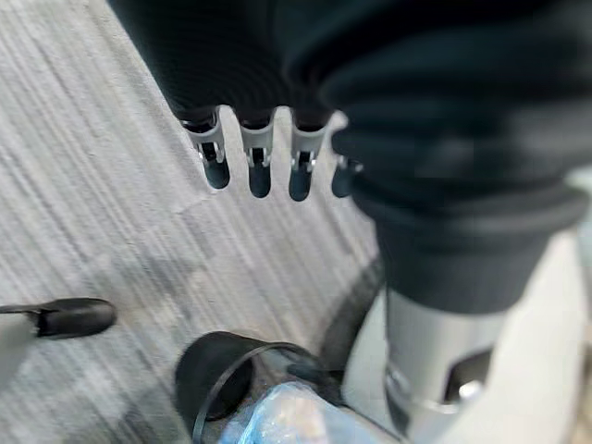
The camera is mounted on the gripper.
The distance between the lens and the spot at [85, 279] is 47.3 centimetres.
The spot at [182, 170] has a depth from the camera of 55.4 centimetres.
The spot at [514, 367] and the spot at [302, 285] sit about 39.4 centimetres from each other.
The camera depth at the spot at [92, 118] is 49.3 centimetres.
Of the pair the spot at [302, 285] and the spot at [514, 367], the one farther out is the spot at [302, 285].
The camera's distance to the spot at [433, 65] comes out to 4.4 centimetres.
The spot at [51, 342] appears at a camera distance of 44.4 centimetres.
